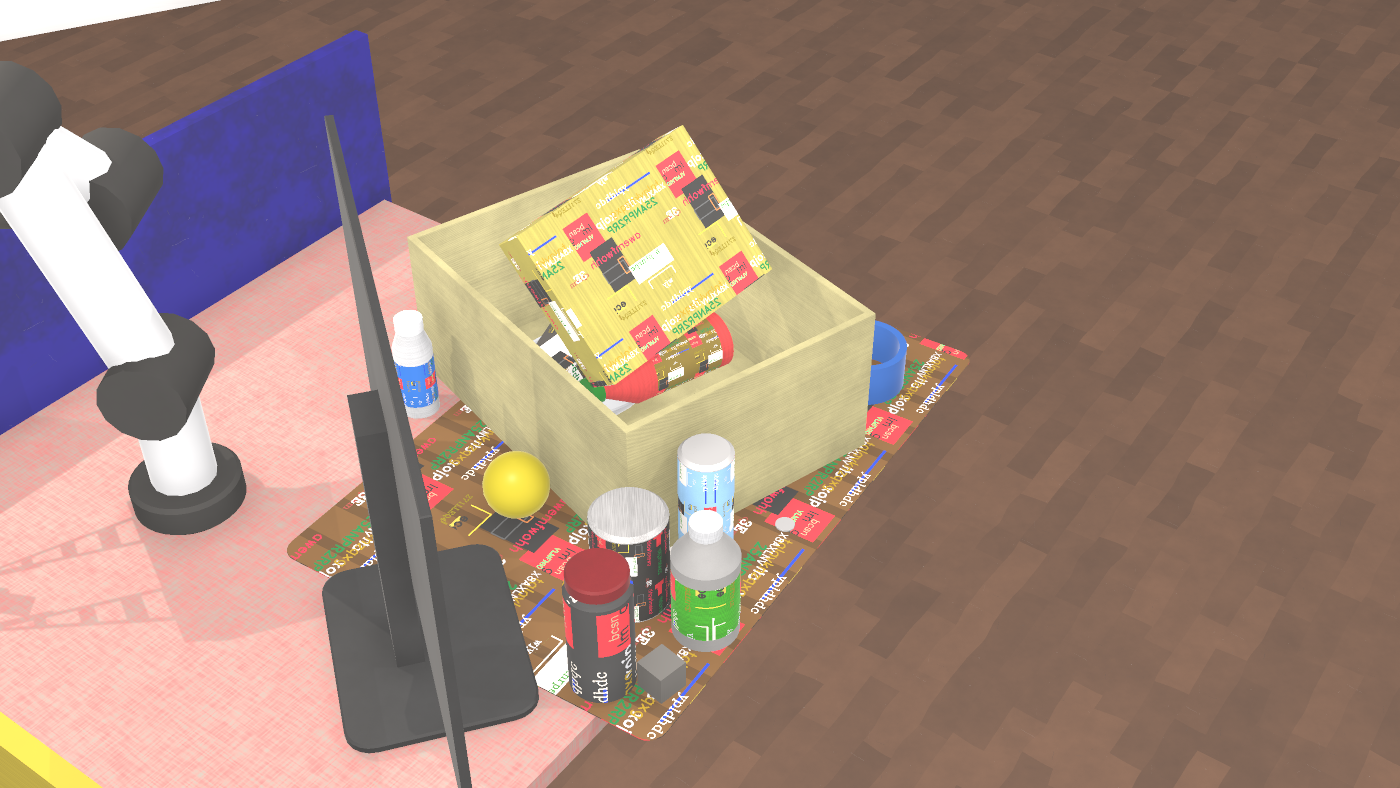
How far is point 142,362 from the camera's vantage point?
56.67 inches

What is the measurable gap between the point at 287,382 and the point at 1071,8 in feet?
8.868

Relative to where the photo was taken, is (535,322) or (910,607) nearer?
(535,322)

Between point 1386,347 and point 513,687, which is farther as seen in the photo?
point 1386,347

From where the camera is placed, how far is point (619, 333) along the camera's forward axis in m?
1.532

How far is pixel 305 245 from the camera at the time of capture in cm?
194.4

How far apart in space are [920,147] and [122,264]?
7.245 feet

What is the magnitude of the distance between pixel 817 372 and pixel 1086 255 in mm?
1637

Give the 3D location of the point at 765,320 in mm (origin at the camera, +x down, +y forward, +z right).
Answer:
(-80, 1703, 71)

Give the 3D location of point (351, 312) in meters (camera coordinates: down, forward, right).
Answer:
(-0.095, 1.840, -0.408)

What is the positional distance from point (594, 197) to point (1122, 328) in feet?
5.179

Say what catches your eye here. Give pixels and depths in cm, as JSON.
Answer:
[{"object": "can", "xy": [706, 479], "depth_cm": 143.2}]

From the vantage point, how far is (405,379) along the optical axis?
65.23 inches

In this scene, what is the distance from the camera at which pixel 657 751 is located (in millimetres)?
2108

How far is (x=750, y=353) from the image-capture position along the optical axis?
1.756 metres

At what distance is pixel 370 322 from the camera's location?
1195 millimetres

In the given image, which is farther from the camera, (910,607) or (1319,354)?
(1319,354)

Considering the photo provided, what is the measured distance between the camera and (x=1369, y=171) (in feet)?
10.729
